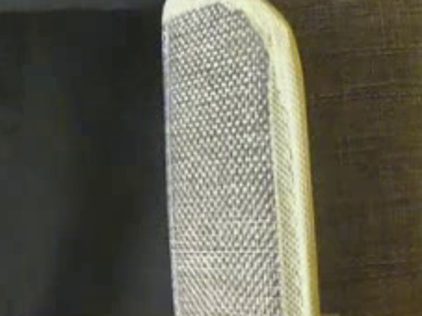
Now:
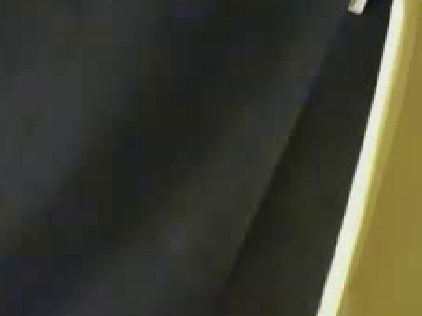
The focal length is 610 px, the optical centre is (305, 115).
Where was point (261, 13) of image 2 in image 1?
[145, 81]
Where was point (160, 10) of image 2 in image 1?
[70, 108]
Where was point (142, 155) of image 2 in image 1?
[106, 227]
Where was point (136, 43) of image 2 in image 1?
[64, 141]
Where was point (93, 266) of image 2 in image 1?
out of view
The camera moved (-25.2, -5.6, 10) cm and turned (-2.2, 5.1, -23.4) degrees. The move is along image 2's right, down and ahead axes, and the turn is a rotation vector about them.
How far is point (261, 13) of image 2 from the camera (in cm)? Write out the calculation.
Match in image 1: (145, 81)
Lens distortion: too large to triangulate
Depth by eye: about 94.1 cm
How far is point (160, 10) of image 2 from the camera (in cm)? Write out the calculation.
Match in image 1: (70, 108)
Lens distortion: too large to triangulate
Depth by eye: about 93.2 cm
